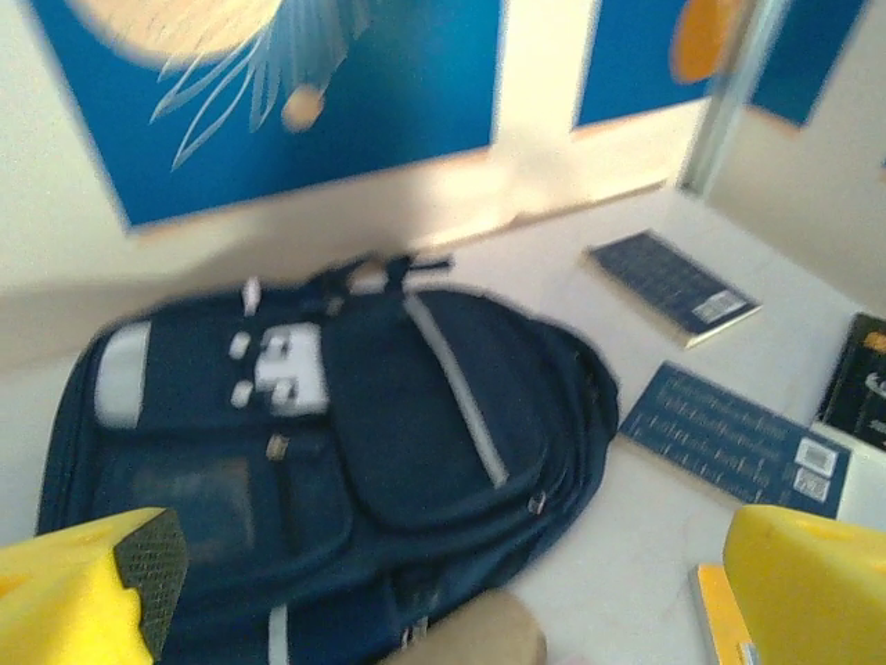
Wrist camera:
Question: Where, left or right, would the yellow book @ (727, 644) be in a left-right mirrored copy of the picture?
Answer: left

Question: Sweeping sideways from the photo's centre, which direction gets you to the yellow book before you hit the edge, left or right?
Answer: right

